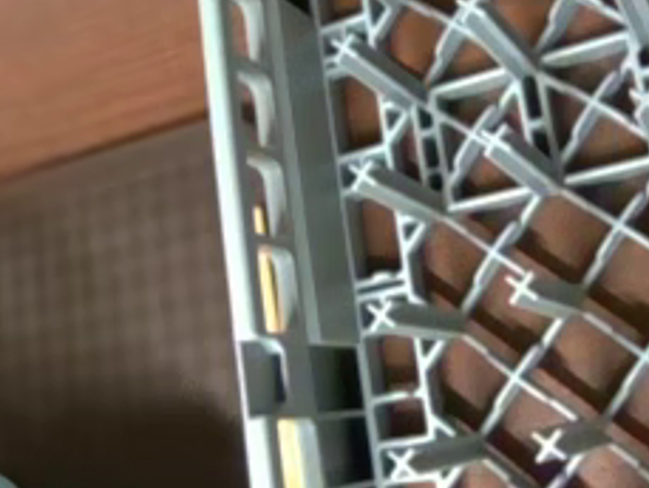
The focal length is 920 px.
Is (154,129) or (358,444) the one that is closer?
(358,444)

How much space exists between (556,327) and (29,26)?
379 mm

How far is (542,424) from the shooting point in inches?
15.26

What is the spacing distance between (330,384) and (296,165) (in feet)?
0.319

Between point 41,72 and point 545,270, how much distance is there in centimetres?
33.8

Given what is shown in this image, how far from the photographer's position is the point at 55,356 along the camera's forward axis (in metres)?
0.524

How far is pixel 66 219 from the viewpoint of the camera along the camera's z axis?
534 mm

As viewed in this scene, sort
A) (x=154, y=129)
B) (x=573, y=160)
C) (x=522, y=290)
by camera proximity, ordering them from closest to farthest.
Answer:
(x=522, y=290) < (x=573, y=160) < (x=154, y=129)

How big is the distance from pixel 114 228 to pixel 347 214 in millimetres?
151

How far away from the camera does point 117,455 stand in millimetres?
493

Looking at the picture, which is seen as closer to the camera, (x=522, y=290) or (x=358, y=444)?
(x=522, y=290)

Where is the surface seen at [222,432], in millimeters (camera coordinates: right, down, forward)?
(-51, 95, 465)

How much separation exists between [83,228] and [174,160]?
71 mm

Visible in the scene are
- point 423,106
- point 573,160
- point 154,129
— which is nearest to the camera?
point 573,160

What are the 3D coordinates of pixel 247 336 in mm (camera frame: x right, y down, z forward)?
(-29, 35, 354)

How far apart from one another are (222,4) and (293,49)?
0.054 metres

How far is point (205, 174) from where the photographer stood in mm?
491

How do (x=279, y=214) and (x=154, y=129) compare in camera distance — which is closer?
(x=279, y=214)

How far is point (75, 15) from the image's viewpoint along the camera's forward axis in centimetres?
55.7

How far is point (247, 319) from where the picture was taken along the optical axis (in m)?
0.355

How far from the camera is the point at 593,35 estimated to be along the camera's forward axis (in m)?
0.396

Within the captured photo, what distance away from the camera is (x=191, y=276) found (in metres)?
0.488

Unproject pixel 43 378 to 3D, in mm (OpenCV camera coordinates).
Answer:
(-160, 77, 526)
